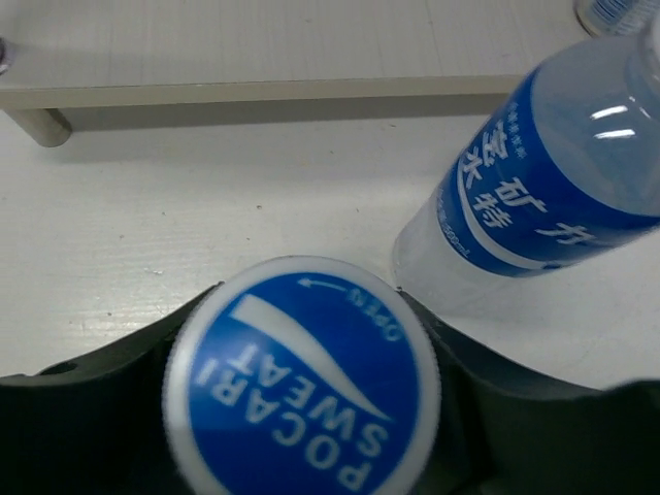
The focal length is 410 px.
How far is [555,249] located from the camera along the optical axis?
0.133m

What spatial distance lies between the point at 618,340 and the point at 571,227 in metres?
0.203

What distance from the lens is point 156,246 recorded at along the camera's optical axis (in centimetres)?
25.6

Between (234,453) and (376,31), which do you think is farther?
(376,31)

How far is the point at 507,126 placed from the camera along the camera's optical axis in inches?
4.78

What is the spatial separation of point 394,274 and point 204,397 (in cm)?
20.8

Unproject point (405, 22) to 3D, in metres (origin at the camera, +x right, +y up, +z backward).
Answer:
(0.047, 0.139, -0.243)

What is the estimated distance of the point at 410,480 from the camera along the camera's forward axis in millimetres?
67

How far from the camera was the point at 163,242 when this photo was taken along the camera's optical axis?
257 mm

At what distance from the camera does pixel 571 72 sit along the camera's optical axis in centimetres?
11.0

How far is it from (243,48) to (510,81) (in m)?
0.160

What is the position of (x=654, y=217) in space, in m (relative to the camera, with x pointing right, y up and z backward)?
(0.089, 0.009, -0.109)

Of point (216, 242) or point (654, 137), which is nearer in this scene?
point (654, 137)

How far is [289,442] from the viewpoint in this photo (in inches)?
2.57

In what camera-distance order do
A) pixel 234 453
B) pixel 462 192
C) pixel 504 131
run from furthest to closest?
pixel 462 192 > pixel 504 131 > pixel 234 453

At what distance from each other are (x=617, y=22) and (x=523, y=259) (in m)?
0.203

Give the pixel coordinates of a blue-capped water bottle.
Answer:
(301,375)

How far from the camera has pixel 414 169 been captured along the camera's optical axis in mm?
289
